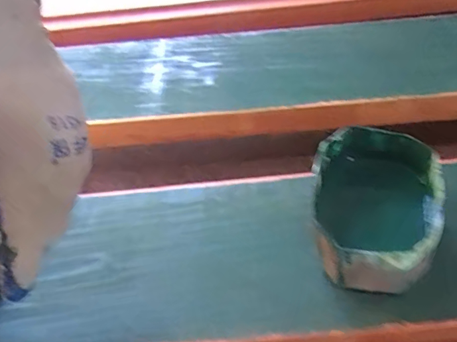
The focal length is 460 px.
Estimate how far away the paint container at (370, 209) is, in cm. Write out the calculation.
Edge pixels: (377, 127), (377, 292)
Real span ≈ 19.9 cm
Span in the image = 292 - 127 = 165 px
Depth = focal length · real span / span in the image = 460 · 19.9 / 165 = 55.5 cm
